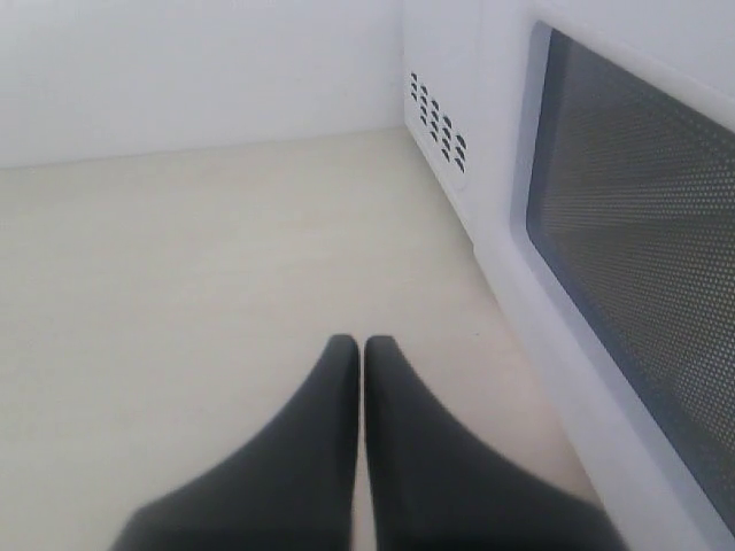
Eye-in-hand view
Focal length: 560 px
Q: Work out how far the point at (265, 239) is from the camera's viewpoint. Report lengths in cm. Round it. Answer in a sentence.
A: In camera coordinates, the point at (265, 239) has a depth of 49 centimeters.
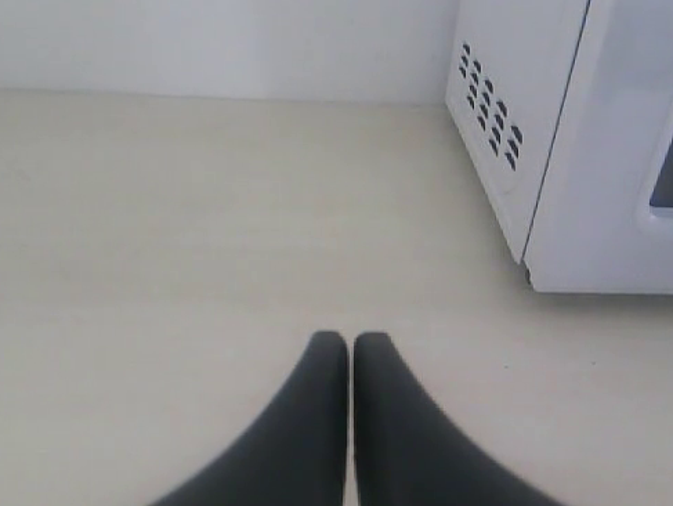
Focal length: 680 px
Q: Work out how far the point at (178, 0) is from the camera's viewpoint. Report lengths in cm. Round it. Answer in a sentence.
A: In camera coordinates, the point at (178, 0) has a depth of 60 centimeters.
